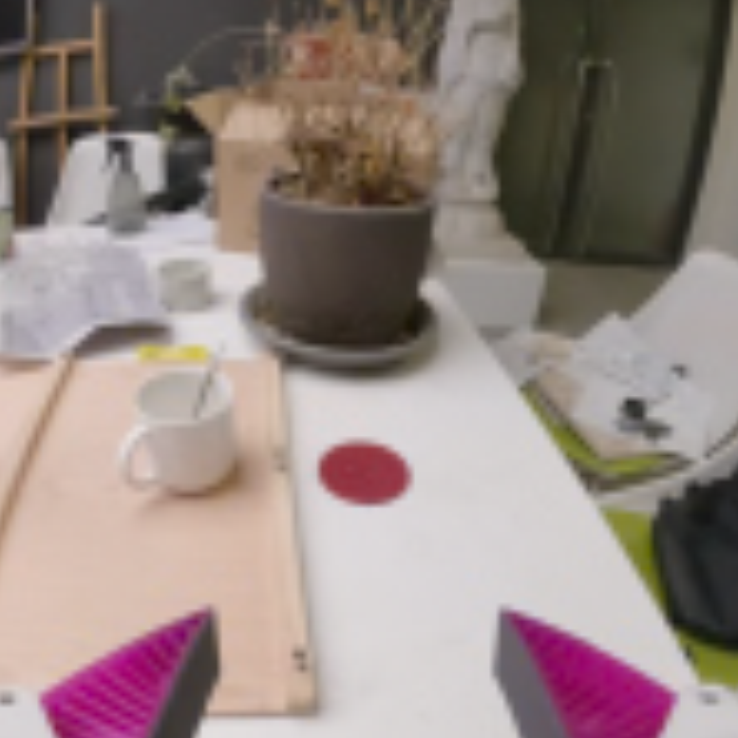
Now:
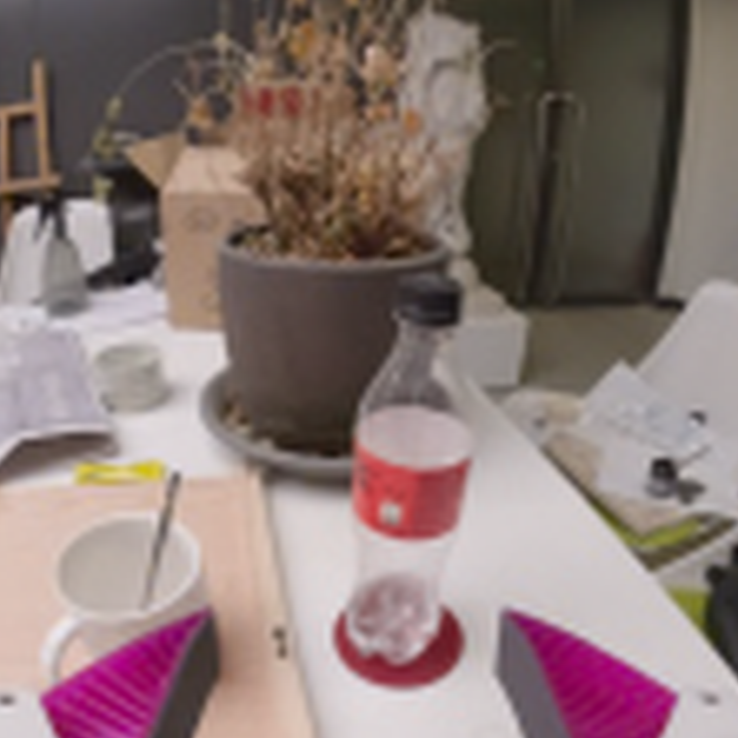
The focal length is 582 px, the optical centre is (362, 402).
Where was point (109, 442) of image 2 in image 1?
[166, 332]
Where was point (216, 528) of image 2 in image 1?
[244, 394]
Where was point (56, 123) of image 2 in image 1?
[114, 59]
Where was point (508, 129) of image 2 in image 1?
[545, 89]
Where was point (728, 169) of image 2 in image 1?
out of view
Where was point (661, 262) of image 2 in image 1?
[688, 230]
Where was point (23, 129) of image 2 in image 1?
[81, 63]
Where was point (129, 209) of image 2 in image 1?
[180, 144]
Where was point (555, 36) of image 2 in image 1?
[597, 5]
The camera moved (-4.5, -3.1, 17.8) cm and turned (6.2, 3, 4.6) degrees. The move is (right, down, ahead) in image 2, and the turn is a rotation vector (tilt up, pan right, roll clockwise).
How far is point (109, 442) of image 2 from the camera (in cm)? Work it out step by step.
Same point in image 1: (166, 332)
Lens distortion: too large to triangulate
Depth ≈ 57.2 cm
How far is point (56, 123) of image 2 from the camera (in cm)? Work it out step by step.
Same point in image 1: (114, 59)
Lens distortion: too large to triangulate
Depth ≈ 196.6 cm
